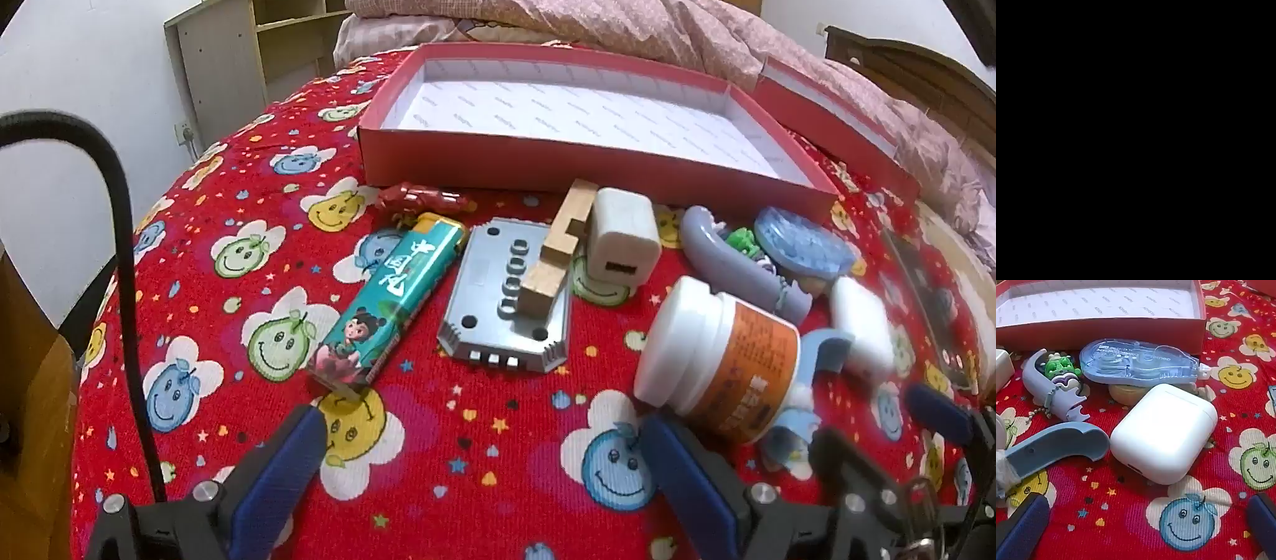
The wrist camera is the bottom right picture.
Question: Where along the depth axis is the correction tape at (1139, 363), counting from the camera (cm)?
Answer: 14.6 cm

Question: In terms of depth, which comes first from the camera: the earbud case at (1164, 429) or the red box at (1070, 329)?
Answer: the earbud case

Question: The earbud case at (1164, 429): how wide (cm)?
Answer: 4.1 cm

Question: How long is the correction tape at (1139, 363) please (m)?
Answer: 0.077 m

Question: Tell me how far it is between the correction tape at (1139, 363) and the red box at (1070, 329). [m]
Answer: 0.067 m

